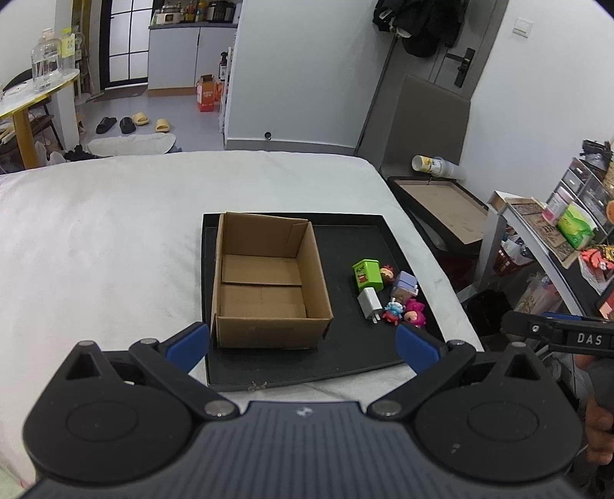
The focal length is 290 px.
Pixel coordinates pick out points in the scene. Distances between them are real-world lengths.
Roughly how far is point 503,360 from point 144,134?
213.7 centimetres

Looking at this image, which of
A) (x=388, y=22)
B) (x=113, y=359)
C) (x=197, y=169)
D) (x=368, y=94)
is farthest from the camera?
(x=368, y=94)

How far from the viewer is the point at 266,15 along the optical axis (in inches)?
45.18

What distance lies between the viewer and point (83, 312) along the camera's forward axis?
1.222ft

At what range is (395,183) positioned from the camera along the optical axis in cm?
84.7

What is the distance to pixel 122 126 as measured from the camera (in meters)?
1.62

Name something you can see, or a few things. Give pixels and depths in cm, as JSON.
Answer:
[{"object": "white bed", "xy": [96, 246], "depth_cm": 47.2}, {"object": "green block", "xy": [367, 273], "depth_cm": 50.7}, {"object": "empty open cardboard box", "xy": [269, 284], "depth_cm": 48.2}, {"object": "lilac cube toy", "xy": [404, 285], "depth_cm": 51.7}, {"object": "black tray", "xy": [345, 357], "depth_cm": 43.5}, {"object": "white charger plug", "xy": [370, 303], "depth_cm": 48.0}]

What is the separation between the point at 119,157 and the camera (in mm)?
686

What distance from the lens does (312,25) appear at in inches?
48.39

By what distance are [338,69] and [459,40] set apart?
778 mm

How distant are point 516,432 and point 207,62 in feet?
9.49

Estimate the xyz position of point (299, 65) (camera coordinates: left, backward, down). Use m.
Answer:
(0.023, -1.406, -1.133)

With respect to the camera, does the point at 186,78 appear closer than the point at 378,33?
No

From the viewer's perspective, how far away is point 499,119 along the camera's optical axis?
32.50 inches

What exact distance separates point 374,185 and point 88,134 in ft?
6.78

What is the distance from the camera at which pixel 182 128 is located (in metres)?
1.78

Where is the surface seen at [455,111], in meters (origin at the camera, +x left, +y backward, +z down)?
(-0.615, -0.932, -0.595)

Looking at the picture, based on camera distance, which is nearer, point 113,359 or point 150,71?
point 113,359
